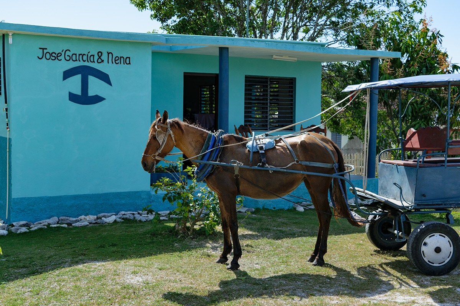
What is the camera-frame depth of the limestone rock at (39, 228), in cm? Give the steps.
Edges: (29, 229), (46, 226)
True span across the view ≈ 32.2 cm
Apparent span = sqrt((46 - 29)^2 + (229 - 226)^2) = 17 px
Focal length ≈ 480 px
Distance from the camera = focal length * true span / apparent span = 480 * 32.2 / 17 = 909.2 cm
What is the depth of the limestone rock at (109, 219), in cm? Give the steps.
Edges: (101, 219), (115, 216)
True span across the view ≈ 29.2 cm
Apparent span = sqrt((115 - 101)^2 + (219 - 216)^2) = 14 px
Distance from the camera = focal length * true span / apparent span = 480 * 29.2 / 14 = 1001.1 cm
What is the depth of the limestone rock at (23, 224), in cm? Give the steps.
Edges: (11, 223), (32, 224)
True span across the view ≈ 39.4 cm
Apparent span = sqrt((32 - 11)^2 + (224 - 223)^2) = 21 px
Distance from the camera = focal length * true span / apparent span = 480 * 39.4 / 21 = 900.6 cm
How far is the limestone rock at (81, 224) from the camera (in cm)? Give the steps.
Edges: (72, 224), (89, 224)
True span across the view ≈ 33.6 cm
Apparent span = 89 - 72 = 17 px
Distance from the camera = focal length * true span / apparent span = 480 * 33.6 / 17 = 948.7 cm
